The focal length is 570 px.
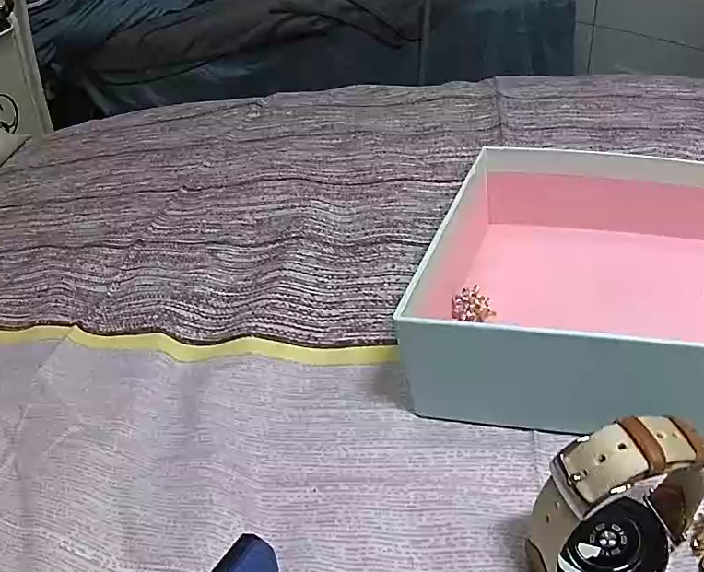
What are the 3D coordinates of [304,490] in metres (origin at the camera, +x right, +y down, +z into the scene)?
(-0.019, 0.073, 0.196)

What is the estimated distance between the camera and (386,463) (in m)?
0.201

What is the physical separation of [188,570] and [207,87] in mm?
1266

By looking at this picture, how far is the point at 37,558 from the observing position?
0.181m

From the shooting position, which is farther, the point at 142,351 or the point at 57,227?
the point at 57,227

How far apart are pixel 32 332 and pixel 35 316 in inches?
0.74

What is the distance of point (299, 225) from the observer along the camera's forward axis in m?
0.351

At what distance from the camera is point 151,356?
273 millimetres

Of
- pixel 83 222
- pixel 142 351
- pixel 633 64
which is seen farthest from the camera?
pixel 633 64

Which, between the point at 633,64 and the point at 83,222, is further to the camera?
the point at 633,64

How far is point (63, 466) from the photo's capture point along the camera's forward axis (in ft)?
0.716

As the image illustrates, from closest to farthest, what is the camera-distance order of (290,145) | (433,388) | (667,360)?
(667,360) < (433,388) < (290,145)

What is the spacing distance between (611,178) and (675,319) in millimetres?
91

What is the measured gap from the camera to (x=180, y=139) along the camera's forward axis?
0.523 metres

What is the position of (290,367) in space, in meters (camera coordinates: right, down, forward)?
(-0.028, 0.036, 0.255)

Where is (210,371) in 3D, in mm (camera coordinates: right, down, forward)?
(-67, 37, 258)

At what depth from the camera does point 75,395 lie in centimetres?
25.5

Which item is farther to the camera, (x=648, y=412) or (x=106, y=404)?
(x=106, y=404)

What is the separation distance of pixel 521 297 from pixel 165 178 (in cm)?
32.2

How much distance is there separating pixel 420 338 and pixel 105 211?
1.089 feet

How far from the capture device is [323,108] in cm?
53.5

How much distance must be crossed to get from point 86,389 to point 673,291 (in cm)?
29.4

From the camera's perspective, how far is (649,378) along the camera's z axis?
0.549 ft
